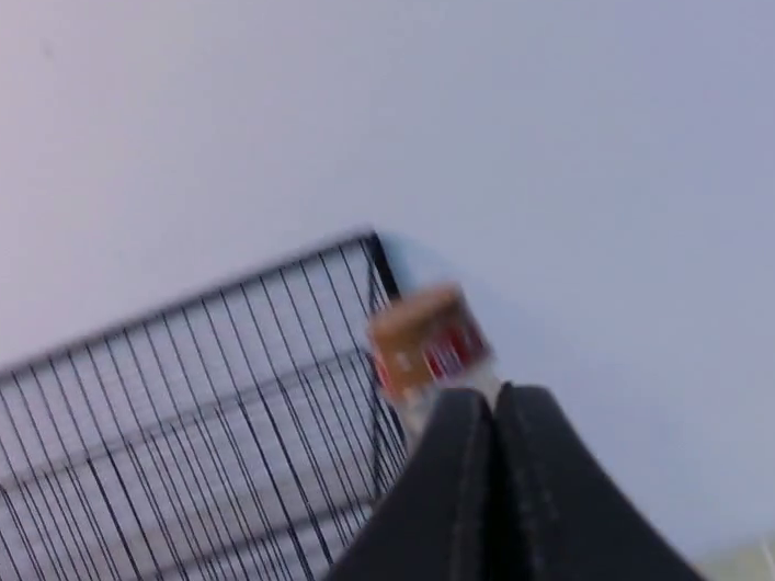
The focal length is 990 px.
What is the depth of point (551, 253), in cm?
59.1
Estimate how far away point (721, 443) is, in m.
0.610
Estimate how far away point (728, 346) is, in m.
0.598
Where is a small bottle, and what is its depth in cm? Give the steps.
Location: (432, 352)
Edge pixels: (382, 383), (483, 335)
Size in pixels = sqrt((483 - 382)^2 + (383 - 335)^2) = 112 px
Actual size ≈ 3.4 cm
Depth = focal length * actual size / size in pixels = 990 * 3.4 / 112 = 30.1 cm
